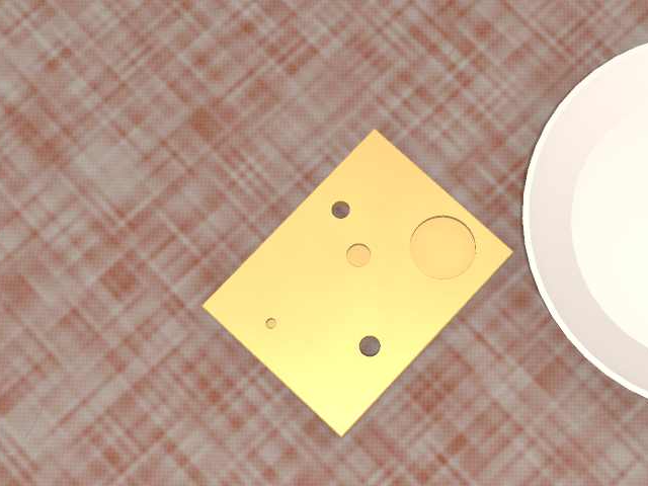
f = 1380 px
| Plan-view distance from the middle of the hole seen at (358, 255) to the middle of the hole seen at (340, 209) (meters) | 0.023 |
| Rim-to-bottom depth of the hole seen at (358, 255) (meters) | 0.004 |
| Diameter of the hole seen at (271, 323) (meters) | 0.005 |
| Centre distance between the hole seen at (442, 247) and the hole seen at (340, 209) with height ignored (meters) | 0.051 |
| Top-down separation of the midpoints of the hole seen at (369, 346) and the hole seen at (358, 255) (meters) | 0.043 |
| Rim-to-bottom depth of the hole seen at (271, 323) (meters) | 0.004 |
